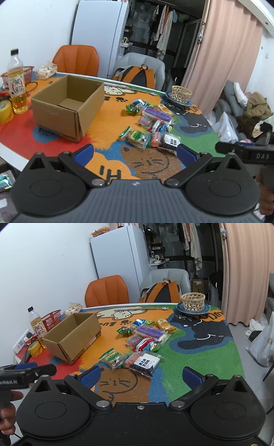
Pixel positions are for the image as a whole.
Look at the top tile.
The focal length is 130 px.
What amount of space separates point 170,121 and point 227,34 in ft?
6.73

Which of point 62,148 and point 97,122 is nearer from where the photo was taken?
point 62,148

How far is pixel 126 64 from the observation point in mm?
1100

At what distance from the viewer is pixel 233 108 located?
66.92 inches

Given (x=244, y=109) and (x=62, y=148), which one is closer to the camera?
(x=62, y=148)

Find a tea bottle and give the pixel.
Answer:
[17,84]

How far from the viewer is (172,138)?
0.37 meters

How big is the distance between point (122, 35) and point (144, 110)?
1.36 metres

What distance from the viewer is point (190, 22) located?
232.1cm

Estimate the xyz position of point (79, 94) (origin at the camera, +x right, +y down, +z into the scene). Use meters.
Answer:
(-0.214, -0.076, 0.446)

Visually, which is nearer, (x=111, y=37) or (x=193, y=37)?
(x=111, y=37)

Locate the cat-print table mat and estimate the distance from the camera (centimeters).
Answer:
(106, 120), 41.9 centimeters

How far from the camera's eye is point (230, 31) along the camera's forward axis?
128.9 cm

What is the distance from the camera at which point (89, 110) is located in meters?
0.32

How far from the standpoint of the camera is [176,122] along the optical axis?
515 millimetres

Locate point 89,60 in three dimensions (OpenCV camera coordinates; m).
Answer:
(-0.457, -0.533, 1.121)

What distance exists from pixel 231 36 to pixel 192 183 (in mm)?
2381

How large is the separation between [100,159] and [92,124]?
0.450ft

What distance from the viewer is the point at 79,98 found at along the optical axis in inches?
17.84
